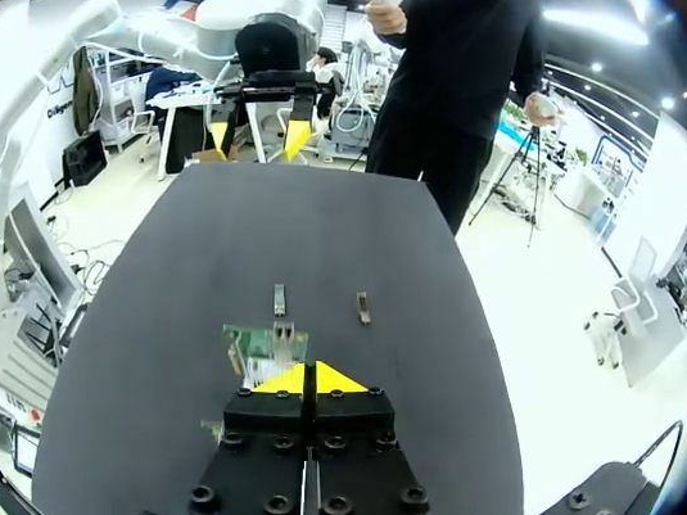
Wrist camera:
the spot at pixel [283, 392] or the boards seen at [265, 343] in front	The spot at pixel [283, 392].
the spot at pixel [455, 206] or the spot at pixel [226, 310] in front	The spot at pixel [226, 310].
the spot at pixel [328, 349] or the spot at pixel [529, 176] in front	The spot at pixel [328, 349].
